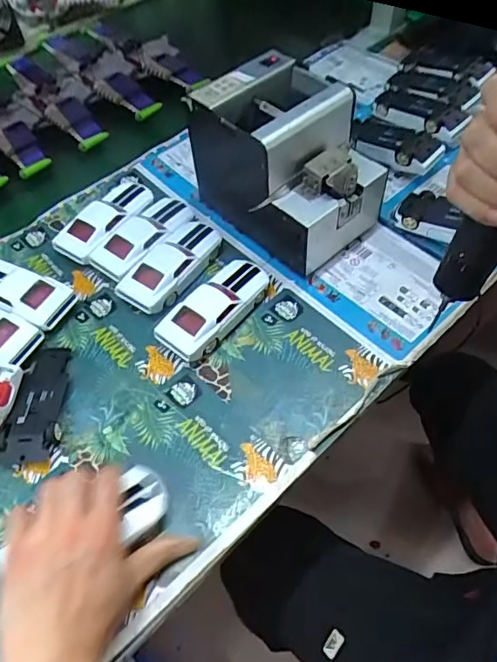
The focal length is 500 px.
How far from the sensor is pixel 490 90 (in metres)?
0.282

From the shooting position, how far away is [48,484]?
0.379 metres

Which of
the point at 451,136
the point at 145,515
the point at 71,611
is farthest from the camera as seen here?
the point at 451,136

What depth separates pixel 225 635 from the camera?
3.184 ft

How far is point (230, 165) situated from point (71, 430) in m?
0.326

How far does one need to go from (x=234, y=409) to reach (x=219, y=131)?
0.912ft

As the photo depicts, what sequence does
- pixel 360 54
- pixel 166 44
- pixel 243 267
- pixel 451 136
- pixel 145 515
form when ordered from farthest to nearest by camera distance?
pixel 166 44, pixel 360 54, pixel 451 136, pixel 243 267, pixel 145 515

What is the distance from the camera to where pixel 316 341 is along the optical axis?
1.653ft

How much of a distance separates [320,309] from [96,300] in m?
0.246

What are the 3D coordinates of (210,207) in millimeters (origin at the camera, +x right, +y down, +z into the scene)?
(-48, -155, 627)

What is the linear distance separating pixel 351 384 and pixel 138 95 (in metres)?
0.555

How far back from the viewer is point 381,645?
495 mm

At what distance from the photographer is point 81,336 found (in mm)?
526

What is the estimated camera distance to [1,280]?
54.6 cm

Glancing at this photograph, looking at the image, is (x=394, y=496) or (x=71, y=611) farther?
(x=394, y=496)

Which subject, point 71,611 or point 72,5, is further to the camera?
point 72,5

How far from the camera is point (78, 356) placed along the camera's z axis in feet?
1.683

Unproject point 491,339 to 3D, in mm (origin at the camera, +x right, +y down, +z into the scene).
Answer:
(661, 23, 1358)

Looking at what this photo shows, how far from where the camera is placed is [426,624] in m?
0.500

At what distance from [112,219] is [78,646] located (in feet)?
1.400

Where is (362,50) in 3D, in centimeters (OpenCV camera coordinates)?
(16.8, -41.6, 73.8)

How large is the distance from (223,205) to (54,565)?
43.5cm

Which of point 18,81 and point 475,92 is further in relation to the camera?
point 18,81
